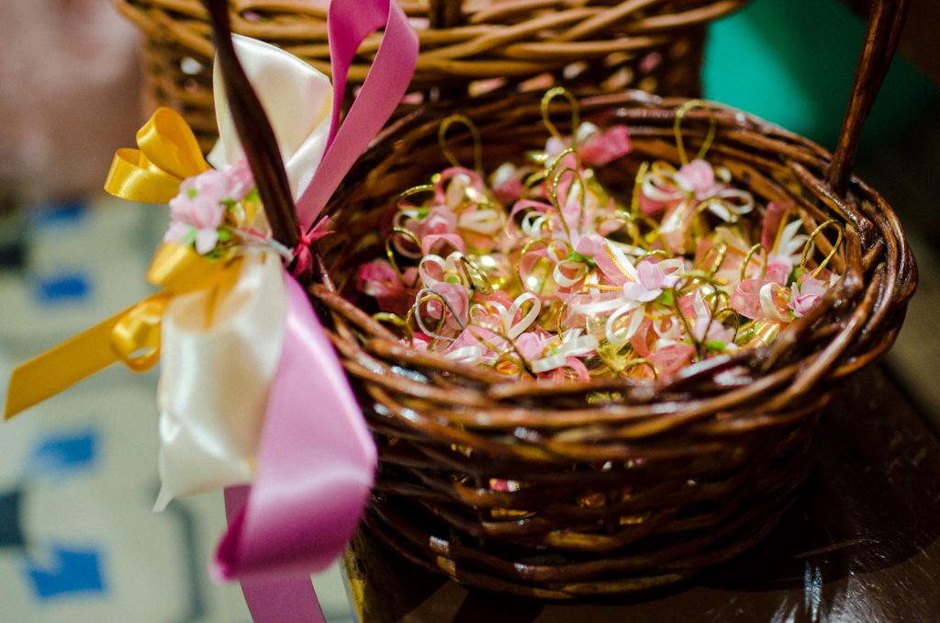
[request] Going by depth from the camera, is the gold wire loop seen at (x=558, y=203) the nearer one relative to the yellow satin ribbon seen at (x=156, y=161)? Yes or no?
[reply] no
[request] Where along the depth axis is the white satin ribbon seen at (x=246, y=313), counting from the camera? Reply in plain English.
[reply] Approximately 48.6 cm.
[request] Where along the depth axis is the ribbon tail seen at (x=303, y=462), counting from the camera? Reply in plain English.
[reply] That's 46.3 cm.
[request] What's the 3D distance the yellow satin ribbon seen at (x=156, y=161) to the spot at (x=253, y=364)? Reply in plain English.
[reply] 10.6 cm or so.
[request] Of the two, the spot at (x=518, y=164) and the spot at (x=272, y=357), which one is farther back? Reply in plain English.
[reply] That would be the spot at (x=518, y=164).
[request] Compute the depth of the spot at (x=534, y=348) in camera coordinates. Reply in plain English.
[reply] About 56.4 cm from the camera.
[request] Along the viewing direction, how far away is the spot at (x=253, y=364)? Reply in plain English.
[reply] About 48.3 cm.
